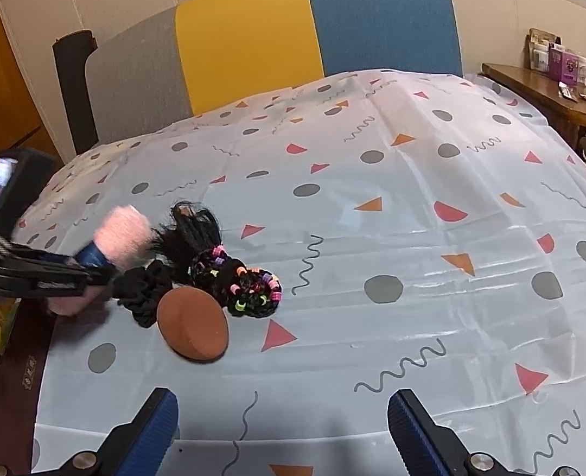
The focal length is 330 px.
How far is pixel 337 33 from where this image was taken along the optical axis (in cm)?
74.4

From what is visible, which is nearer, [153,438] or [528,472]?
[153,438]

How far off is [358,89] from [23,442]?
2.232 ft

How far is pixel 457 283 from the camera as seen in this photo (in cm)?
24.0

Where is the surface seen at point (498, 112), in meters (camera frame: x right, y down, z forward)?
(0.328, -0.219, 0.440)

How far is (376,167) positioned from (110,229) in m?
0.30

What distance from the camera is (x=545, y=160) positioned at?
0.34 meters

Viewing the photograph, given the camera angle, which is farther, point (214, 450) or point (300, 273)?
point (300, 273)

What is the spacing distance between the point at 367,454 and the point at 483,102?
55.3cm

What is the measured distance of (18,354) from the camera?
0.20 meters

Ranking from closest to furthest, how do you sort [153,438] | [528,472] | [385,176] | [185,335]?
[153,438] < [528,472] < [185,335] < [385,176]

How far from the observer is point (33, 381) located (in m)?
0.21

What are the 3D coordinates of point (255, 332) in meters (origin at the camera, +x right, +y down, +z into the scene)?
(-0.027, 0.069, 0.238)

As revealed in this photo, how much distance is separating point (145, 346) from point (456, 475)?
0.25 metres

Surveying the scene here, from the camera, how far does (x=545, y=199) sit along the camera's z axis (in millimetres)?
297

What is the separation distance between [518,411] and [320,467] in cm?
12.9

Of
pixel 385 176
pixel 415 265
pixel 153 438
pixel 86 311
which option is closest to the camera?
pixel 153 438

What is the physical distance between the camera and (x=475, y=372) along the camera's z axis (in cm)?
18.1

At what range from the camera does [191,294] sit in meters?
0.22

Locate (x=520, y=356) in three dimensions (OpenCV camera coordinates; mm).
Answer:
(157, 72, 180)

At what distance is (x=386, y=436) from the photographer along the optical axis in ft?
0.53

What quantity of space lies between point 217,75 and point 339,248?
75.6 centimetres

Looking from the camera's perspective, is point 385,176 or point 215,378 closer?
point 215,378
